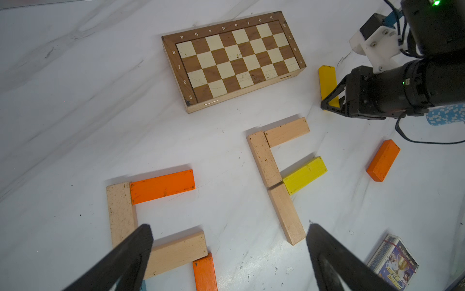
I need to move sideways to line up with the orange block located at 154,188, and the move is 11.2 centimetres to the left.
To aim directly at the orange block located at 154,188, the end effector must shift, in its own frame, down.
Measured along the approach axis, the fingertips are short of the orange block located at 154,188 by 12.2 centimetres.
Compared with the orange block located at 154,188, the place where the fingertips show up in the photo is lower.
